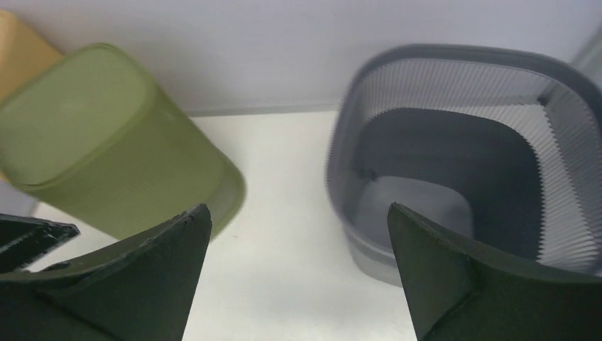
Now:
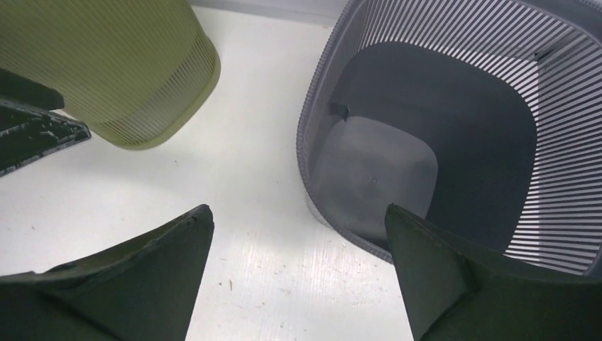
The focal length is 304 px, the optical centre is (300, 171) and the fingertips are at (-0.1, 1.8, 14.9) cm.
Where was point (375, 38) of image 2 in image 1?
[382, 108]
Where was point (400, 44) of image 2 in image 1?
[405, 109]
